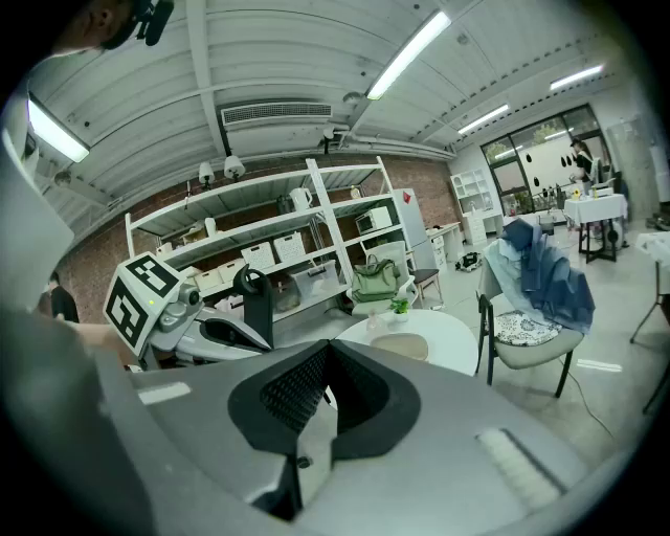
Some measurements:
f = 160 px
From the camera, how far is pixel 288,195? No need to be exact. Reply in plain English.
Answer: From where the picture was taken, pixel 288,195 is about 1.91 m away.
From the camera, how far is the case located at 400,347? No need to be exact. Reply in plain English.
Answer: From where the picture was taken, the case located at 400,347 is about 0.39 m away.
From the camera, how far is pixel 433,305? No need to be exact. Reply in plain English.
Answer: From where the picture was taken, pixel 433,305 is about 1.65 m away.
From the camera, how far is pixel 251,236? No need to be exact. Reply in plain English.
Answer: From where the picture was taken, pixel 251,236 is about 1.61 m away.
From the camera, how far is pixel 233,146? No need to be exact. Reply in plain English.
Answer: From where the picture was taken, pixel 233,146 is about 1.43 m away.
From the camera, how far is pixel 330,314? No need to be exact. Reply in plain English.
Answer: From where the picture was taken, pixel 330,314 is about 2.01 m away.
